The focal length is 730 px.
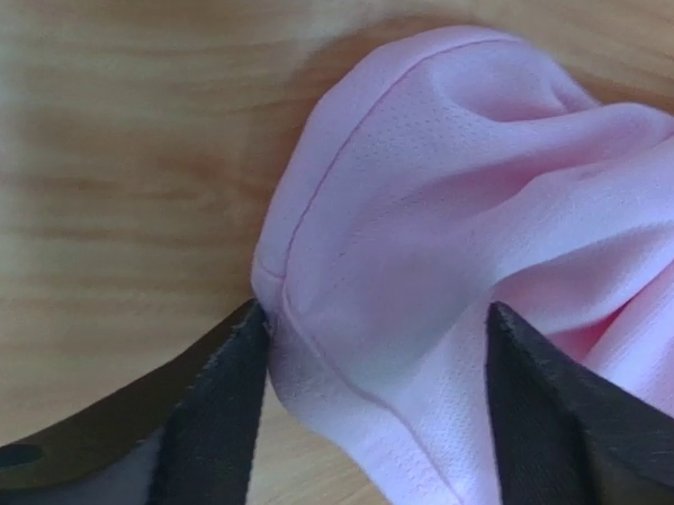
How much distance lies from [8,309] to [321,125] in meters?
0.067

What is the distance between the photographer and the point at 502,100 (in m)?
0.136

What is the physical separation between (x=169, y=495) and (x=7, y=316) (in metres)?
0.074

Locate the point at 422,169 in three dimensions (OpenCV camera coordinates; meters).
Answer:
(0.016, -0.015, 0.132)

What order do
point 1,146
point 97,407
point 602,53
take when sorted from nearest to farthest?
point 97,407
point 1,146
point 602,53

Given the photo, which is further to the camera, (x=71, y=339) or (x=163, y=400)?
(x=71, y=339)

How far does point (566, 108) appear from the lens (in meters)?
0.143

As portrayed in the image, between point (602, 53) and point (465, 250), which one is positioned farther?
point (602, 53)

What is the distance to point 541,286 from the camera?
142mm

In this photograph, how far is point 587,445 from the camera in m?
0.077

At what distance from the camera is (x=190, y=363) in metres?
0.109

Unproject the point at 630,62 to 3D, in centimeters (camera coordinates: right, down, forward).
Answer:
(6.4, -4.2, 15.4)

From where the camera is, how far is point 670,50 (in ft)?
0.511

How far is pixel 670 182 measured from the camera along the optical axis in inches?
5.36

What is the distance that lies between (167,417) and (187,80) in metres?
0.065

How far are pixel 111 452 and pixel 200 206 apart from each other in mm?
70

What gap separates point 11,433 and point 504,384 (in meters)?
0.098

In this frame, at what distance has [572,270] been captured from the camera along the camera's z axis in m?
0.140

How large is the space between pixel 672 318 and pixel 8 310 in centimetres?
12.9

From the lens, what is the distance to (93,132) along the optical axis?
0.422ft

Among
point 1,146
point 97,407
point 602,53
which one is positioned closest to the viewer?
point 97,407

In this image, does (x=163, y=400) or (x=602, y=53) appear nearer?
(x=163, y=400)

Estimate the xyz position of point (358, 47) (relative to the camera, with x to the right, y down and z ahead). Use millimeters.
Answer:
(4, -38, 135)
